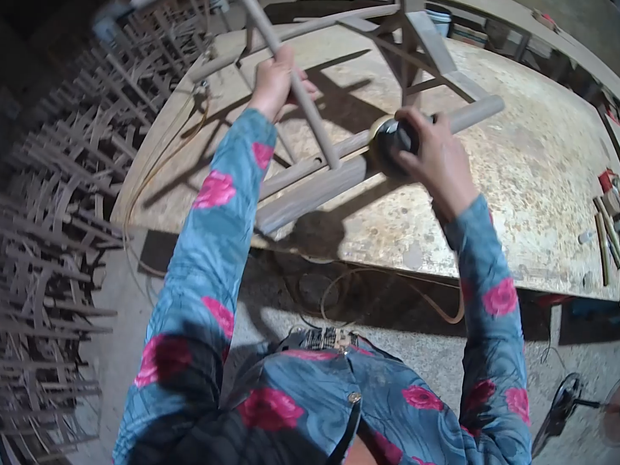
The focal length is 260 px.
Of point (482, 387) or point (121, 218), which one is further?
point (121, 218)

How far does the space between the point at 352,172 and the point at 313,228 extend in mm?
292

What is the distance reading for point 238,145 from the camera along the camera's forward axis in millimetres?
278

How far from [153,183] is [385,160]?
76.9 centimetres

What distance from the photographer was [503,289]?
252 millimetres

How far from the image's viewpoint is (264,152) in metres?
0.300

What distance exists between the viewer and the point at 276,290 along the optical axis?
133.8 centimetres

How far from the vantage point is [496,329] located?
254mm

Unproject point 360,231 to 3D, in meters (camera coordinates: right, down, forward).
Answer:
(0.125, -0.002, 0.636)

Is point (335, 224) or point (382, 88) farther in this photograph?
point (382, 88)

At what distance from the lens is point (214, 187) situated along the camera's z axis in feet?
0.875

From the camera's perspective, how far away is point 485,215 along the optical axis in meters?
0.255

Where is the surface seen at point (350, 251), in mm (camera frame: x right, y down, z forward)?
(98, 45, 623)

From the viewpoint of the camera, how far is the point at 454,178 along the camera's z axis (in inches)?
10.50

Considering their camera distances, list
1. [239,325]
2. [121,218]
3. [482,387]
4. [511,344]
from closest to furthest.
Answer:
[482,387]
[511,344]
[121,218]
[239,325]

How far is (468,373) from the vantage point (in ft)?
0.868

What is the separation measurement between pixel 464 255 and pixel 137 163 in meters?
1.059

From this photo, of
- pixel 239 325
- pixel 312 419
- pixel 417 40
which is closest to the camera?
pixel 312 419

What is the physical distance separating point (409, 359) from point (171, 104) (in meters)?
1.638

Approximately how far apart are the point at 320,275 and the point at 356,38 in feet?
3.887

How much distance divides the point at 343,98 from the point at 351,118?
4.16 inches

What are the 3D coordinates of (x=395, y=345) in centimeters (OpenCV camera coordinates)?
(43.1, 55.9, 117.3)

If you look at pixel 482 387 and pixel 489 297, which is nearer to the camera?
pixel 482 387
